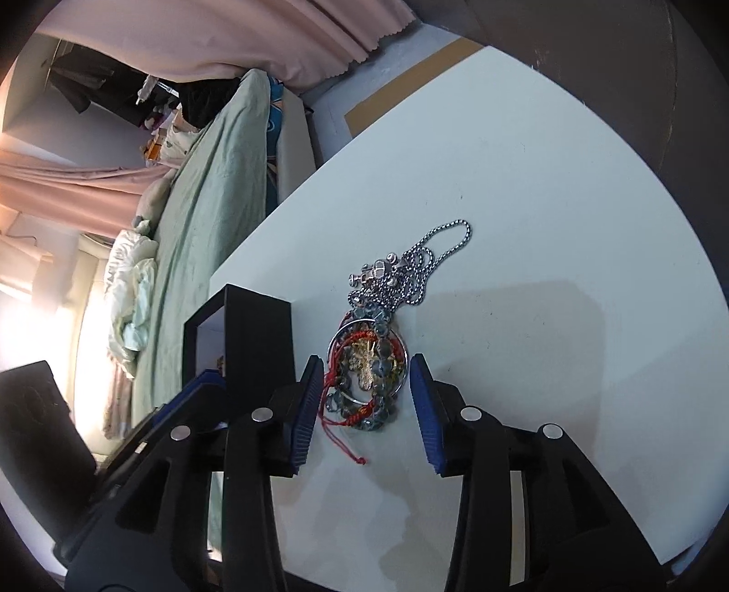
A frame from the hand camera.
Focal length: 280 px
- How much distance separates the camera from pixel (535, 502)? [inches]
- 1.8 in
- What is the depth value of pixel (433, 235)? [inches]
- 6.3 in
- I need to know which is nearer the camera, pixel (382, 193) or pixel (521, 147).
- Pixel (521, 147)
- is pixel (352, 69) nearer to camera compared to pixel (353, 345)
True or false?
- False
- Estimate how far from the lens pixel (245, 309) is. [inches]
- 7.5 in
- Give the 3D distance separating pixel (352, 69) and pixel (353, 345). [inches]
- 66.5 in
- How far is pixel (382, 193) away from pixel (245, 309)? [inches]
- 5.1 in
